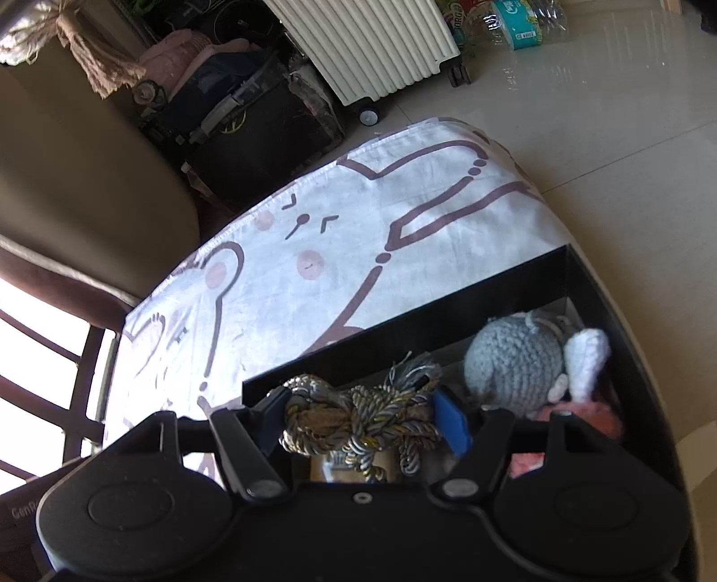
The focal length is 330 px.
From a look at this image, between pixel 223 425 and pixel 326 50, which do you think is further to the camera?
pixel 326 50

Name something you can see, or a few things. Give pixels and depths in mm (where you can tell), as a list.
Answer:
- grey crocheted toy (515, 367): 136 mm
- gold-and-grey knotted rope tassel (358, 417)

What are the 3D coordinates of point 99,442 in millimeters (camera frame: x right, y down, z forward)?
(-581, 288, 513)

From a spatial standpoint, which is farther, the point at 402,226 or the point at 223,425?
the point at 402,226

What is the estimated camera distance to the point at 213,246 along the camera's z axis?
0.455 metres

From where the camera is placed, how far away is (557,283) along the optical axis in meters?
0.151

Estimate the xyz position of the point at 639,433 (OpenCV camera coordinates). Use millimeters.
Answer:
(114, 51, 97)

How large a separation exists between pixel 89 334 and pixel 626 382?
0.912 metres

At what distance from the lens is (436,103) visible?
27.53 inches

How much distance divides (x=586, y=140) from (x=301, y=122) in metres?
0.638

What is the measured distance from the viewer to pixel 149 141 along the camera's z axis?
804 millimetres

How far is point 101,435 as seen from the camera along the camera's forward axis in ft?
1.718

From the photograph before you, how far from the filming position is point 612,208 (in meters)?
0.361

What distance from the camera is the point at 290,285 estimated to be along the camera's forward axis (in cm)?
32.6

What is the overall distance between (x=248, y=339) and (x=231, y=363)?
0.031 m

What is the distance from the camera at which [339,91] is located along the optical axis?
0.714 meters

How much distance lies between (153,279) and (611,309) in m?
0.779

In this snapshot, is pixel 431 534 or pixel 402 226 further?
pixel 402 226
